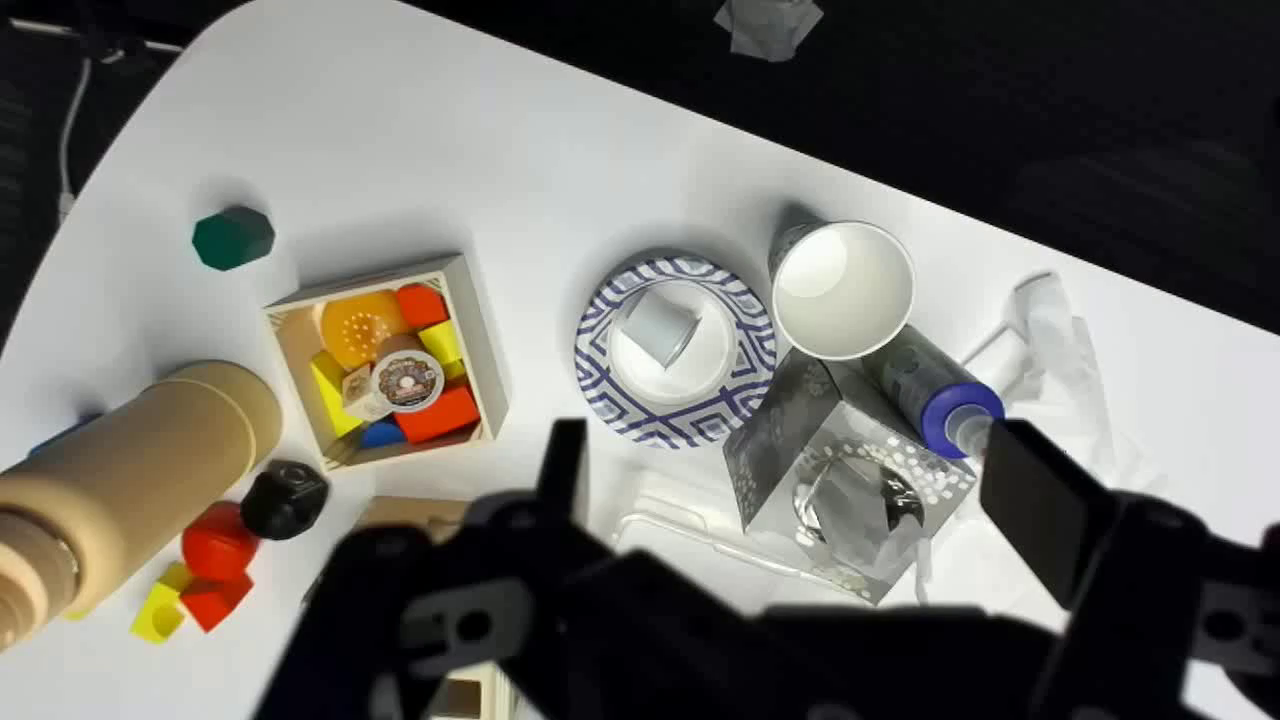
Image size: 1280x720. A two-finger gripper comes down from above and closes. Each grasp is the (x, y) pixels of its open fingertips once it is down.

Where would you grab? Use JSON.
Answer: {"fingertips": [[297, 546], [316, 458]]}

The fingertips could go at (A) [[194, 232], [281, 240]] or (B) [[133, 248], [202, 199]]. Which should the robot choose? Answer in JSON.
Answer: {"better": "A", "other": "slips"}

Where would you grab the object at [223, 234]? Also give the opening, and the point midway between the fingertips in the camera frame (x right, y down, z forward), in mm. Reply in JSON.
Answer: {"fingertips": [[215, 196], [259, 274]], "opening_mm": 60, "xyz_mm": [-294, -91, 530]}

